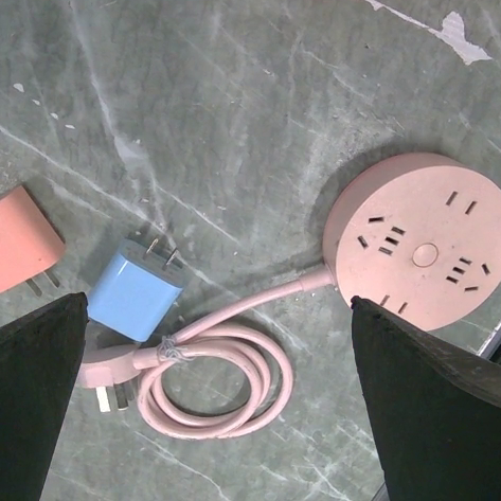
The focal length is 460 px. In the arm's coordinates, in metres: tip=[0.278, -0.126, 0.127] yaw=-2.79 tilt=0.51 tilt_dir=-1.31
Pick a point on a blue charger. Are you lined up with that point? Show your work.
Blue charger: at (142, 283)
Spot straight below the gripper: (216, 201)
Error right in the image ≈ -0.040 m
Error up in the image ≈ -0.037 m
Image right, in the arm's axes = (cos(yaw), sin(yaw)) = (cos(-2.79), sin(-2.79)) = (-0.939, -0.344)
Image up, in the arm's axes = (-sin(yaw), cos(yaw)) = (0.344, -0.939)
Move = error right × image right + error up × image up = -0.040 × (-0.939, -0.344) + (-0.037) × (0.344, -0.939) = (0.025, 0.049) m
New position = tip + move = (0.278, -0.126) + (0.025, 0.049) = (0.303, -0.077) m
Distance to move = √(0.025² + 0.049²) = 0.055 m
Lined up (within 0.02 m)? 0.055 ≥ 0.02, so no
